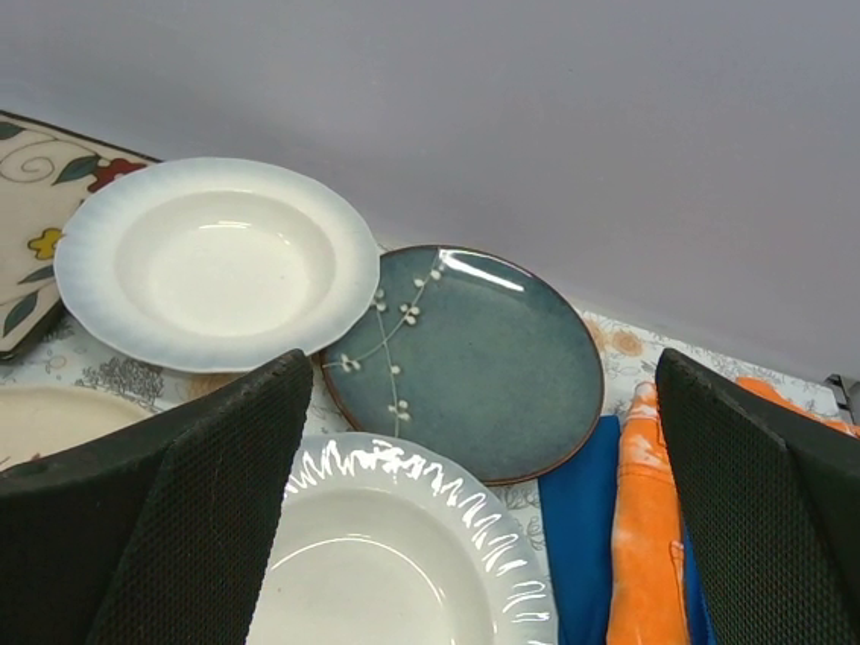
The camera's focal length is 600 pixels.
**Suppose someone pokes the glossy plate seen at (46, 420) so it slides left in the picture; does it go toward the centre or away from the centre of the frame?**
Away from the centre

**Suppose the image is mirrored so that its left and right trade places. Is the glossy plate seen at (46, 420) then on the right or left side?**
Right

